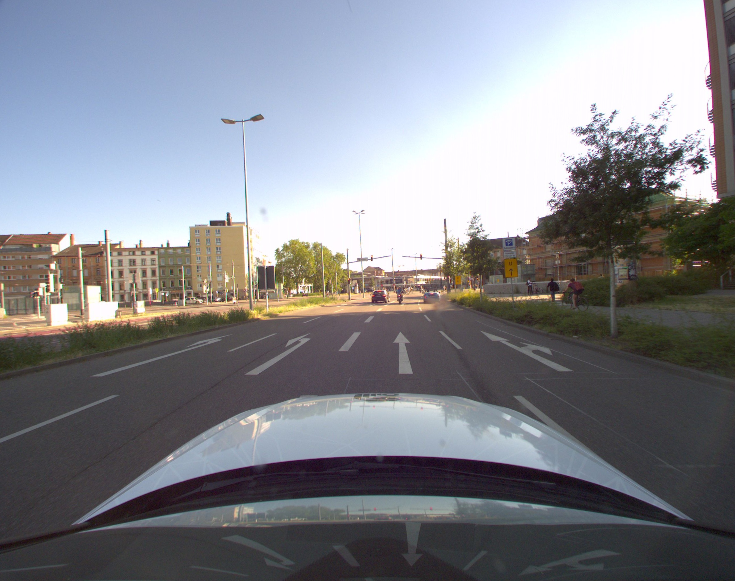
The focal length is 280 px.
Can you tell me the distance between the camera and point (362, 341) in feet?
27.2

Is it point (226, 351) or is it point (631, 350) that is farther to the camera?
point (226, 351)

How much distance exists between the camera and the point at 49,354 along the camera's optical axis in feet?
21.1

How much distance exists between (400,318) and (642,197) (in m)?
10.2

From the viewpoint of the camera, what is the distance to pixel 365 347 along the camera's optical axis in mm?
7410

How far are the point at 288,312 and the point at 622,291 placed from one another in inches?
741

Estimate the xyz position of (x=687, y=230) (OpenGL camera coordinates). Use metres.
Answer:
(24.53, 4.51, -21.44)

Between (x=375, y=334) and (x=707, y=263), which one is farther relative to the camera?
(x=707, y=263)

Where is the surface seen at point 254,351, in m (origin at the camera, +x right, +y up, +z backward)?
(-3.15, -1.63, -7.32)

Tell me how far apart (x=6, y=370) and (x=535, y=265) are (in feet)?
200

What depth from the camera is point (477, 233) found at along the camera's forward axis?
1900 centimetres

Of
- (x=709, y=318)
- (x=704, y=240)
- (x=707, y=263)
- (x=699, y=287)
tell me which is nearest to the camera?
(x=709, y=318)

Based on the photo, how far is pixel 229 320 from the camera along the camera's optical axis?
1326cm

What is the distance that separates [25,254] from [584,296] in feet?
414

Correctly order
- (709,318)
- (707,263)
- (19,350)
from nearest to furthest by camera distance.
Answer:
(709,318), (19,350), (707,263)

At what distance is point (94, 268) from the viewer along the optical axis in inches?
3138

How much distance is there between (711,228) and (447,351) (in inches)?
1157

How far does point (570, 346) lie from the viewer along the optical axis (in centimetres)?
675

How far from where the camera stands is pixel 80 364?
6.26m

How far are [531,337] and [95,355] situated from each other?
11676 mm

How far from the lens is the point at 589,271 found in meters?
41.8

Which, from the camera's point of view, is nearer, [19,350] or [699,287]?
[19,350]

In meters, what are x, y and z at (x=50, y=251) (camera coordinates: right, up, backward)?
(-91.86, 10.44, -78.45)
